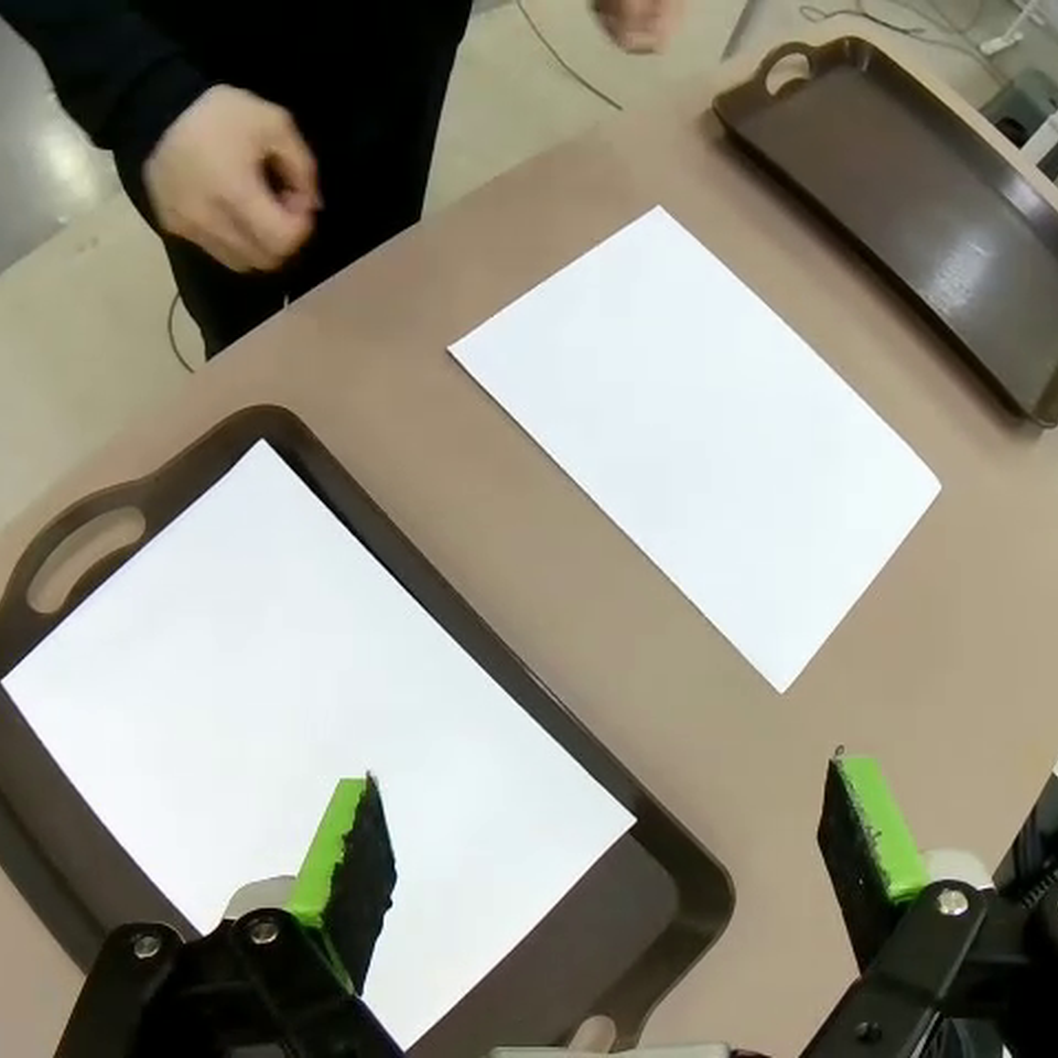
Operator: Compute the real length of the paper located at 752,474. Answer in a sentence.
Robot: It's about 29.6 centimetres long.
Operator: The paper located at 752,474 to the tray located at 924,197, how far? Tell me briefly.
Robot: ~37.2 centimetres
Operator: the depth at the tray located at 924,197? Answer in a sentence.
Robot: That's 63.5 centimetres.
